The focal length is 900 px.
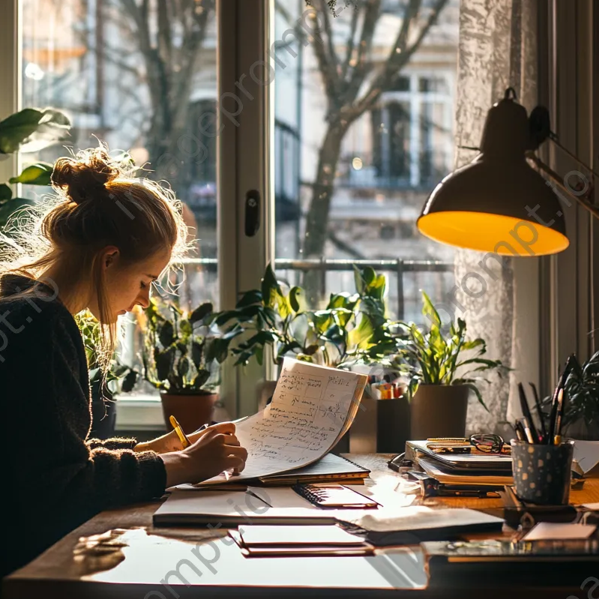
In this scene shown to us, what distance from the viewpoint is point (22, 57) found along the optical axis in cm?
264

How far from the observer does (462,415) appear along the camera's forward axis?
213cm

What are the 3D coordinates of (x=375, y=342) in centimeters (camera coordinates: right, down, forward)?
(19, 11, 223)

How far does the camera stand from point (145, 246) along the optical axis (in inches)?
61.5

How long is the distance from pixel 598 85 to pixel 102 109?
138 cm

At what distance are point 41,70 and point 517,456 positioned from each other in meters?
1.93

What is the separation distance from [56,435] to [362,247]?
144 centimetres

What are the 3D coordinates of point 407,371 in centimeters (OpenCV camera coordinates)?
(27, 18, 225)

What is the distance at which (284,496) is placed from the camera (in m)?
1.42

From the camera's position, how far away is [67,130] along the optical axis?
247 cm

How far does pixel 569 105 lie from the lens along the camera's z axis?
7.88 feet

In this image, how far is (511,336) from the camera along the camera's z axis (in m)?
2.38

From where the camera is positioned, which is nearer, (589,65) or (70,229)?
(70,229)

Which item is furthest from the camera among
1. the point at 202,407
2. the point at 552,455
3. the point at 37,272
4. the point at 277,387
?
the point at 202,407

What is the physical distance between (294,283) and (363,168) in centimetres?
38

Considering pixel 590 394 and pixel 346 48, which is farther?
pixel 346 48

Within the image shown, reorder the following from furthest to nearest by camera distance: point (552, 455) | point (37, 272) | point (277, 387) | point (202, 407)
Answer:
point (202, 407), point (277, 387), point (37, 272), point (552, 455)

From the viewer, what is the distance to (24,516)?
127 cm

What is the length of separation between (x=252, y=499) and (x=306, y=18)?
162cm

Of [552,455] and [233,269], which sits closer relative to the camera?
[552,455]

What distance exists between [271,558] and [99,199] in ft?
2.46

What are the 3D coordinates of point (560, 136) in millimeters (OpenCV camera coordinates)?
(697, -435, 2423)

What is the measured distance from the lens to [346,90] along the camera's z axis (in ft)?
8.40
